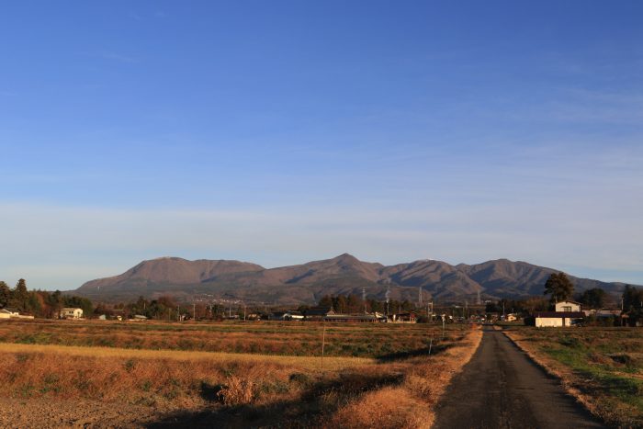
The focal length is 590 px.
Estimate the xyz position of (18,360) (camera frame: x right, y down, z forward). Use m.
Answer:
(-16.78, 8.10, 32.91)

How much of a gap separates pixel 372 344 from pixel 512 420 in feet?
157

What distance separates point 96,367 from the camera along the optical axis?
1172 inches

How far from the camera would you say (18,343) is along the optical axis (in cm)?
6488

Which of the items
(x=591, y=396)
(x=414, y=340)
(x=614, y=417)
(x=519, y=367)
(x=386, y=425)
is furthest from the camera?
(x=414, y=340)

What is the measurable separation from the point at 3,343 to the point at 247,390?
50.4 meters

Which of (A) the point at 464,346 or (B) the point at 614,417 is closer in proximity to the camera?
(B) the point at 614,417

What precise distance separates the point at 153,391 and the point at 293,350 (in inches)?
1224

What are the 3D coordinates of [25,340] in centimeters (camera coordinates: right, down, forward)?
(-3353, 1425, 6719)

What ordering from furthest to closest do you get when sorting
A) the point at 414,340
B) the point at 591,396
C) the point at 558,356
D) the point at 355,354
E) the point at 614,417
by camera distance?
1. the point at 414,340
2. the point at 355,354
3. the point at 558,356
4. the point at 591,396
5. the point at 614,417

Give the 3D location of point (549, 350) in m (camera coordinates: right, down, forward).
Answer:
(21.55, 12.83, 56.03)

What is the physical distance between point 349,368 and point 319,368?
1.84 m

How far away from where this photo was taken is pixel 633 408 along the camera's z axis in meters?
19.6

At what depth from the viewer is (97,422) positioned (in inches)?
800

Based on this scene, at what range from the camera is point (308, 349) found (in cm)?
5778

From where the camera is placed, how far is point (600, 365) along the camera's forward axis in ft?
134

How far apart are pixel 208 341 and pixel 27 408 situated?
4071 centimetres

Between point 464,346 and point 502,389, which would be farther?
point 464,346

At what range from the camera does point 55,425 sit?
1975 centimetres

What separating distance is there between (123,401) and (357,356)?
3203 cm

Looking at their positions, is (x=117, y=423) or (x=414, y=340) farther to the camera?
(x=414, y=340)

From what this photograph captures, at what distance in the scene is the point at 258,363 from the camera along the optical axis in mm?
33656

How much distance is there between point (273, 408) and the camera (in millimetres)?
20438
